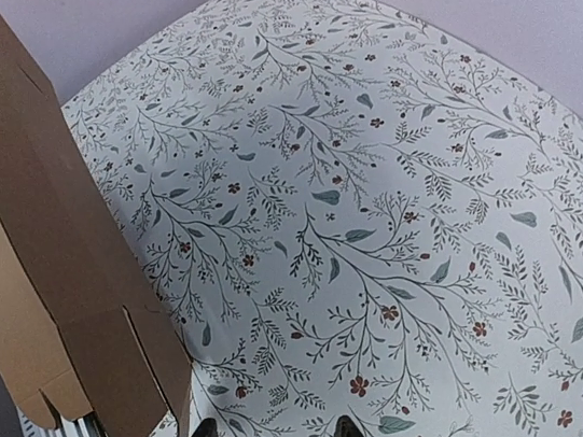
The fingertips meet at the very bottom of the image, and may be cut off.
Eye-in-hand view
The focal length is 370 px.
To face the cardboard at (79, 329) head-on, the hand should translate 0.078 m to the left and 0.000 m up.
